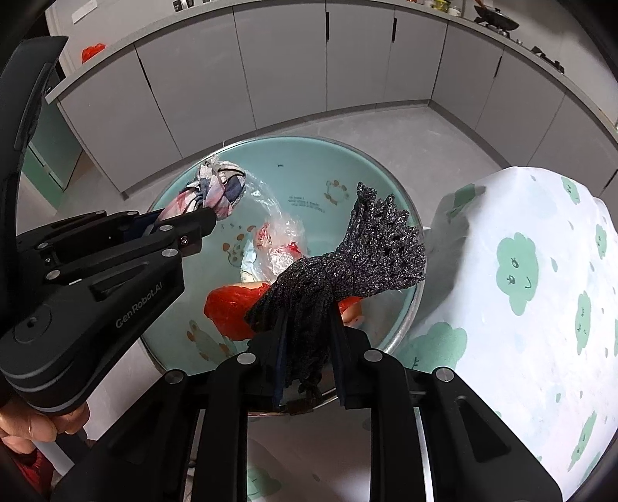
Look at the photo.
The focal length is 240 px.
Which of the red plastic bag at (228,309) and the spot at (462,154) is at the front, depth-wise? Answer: red plastic bag at (228,309)
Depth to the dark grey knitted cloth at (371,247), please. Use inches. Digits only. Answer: 5
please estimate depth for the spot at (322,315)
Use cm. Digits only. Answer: 11
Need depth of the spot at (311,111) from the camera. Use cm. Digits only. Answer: 110
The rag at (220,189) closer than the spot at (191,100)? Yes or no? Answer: yes
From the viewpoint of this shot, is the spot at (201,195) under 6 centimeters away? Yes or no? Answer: no
